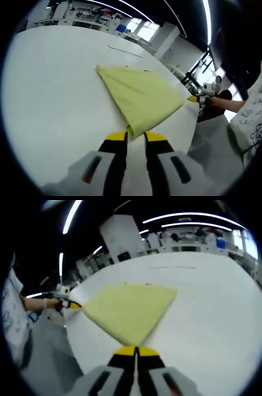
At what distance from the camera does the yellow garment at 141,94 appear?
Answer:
24.5 centimeters
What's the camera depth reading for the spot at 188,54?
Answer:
397.2 centimeters
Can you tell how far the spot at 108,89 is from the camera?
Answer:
19.3 centimeters
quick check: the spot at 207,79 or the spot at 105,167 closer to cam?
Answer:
the spot at 105,167
